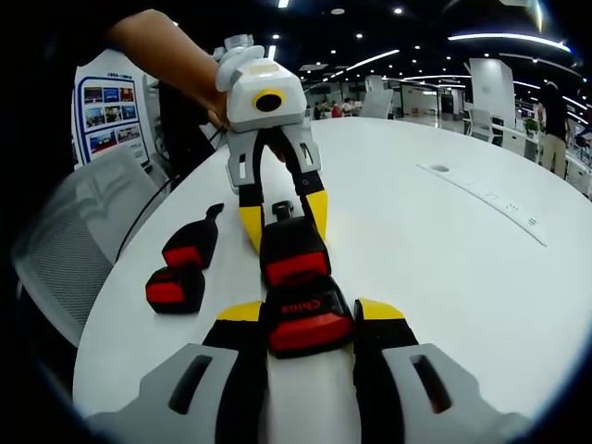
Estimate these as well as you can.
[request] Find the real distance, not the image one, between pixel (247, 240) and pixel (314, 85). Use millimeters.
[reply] approximately 6728 mm
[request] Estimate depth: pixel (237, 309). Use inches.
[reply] approximately 3.5 in
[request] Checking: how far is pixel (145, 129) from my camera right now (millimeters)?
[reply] approximately 1566 mm
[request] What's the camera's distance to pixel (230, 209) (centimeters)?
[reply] approximately 29.0 cm
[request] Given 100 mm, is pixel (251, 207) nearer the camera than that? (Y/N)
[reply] N
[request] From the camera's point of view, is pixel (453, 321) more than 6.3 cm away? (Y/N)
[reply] Y
